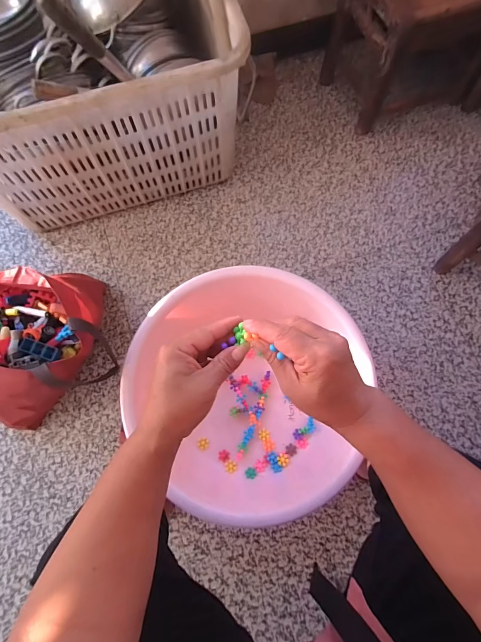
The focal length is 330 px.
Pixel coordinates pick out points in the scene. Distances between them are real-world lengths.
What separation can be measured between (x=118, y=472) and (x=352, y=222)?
2.902ft

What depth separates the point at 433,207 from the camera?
946 millimetres

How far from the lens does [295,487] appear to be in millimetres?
730

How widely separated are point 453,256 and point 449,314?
0.492 feet

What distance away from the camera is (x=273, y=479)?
73.1cm

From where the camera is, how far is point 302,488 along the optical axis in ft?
2.394

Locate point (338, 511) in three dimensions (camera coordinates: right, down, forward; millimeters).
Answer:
(213, 415, 720)

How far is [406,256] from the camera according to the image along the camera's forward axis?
2.959ft

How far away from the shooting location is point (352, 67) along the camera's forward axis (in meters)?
1.115

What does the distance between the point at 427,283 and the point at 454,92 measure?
72.9cm

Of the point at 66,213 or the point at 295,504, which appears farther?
the point at 66,213

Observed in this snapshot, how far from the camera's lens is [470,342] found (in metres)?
0.826

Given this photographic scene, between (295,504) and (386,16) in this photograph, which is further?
(386,16)

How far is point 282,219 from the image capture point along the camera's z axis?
94.7cm

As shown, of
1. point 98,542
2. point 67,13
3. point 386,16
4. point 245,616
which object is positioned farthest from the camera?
point 386,16

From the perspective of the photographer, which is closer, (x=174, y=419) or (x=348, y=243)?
(x=174, y=419)

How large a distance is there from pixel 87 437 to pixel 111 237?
1.755ft

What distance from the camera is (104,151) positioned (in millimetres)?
728

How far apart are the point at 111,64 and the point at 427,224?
849 millimetres

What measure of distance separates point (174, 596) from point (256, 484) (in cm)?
32.7

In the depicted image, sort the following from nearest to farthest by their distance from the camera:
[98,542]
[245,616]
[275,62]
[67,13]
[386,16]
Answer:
[98,542]
[67,13]
[245,616]
[386,16]
[275,62]

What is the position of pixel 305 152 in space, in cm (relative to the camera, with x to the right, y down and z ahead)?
(20.1, -52.1, 102.2)

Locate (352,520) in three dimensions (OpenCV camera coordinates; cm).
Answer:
(24.2, 43.0, 71.4)
